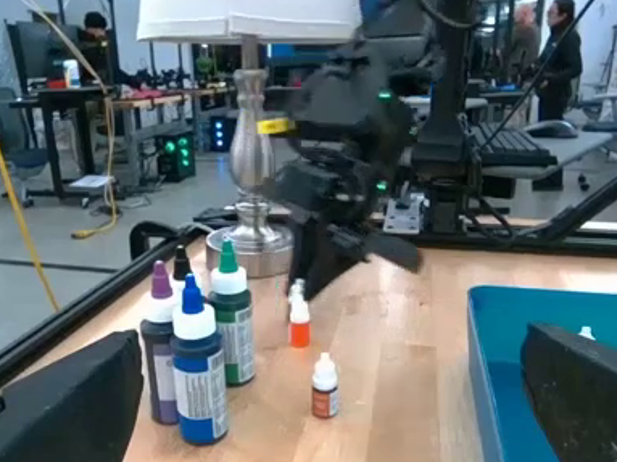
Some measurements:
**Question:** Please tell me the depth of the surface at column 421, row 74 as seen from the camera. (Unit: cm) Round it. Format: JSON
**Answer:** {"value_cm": 47}

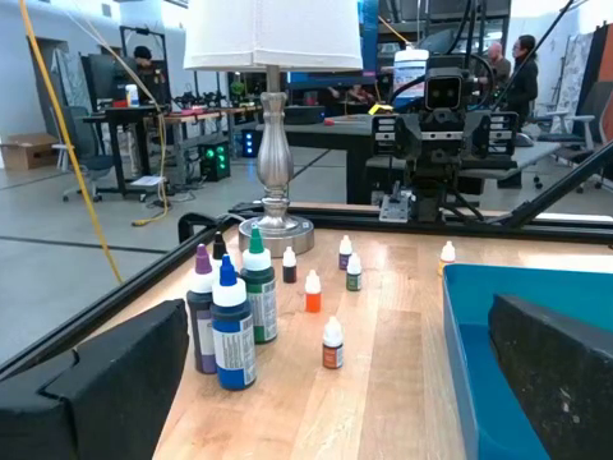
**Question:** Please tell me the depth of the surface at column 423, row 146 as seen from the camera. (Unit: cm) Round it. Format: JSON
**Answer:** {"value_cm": 56}

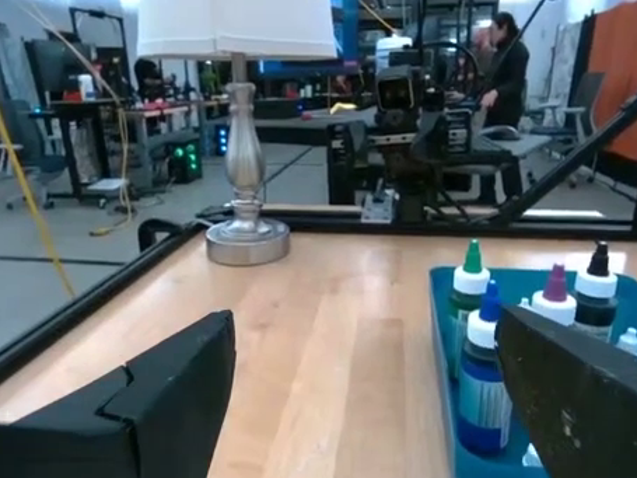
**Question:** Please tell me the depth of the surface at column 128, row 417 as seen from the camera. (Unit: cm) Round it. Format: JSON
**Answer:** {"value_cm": 6}

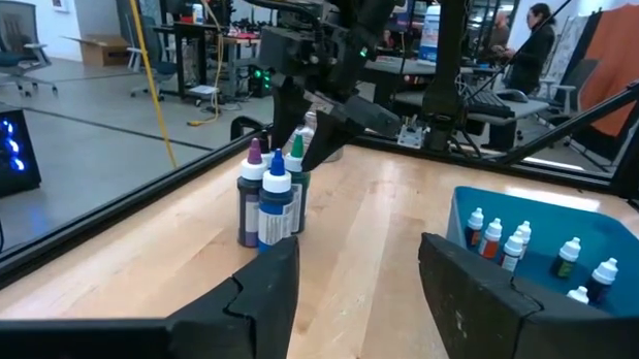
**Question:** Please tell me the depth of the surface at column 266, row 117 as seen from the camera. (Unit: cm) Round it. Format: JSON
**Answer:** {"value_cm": 357}

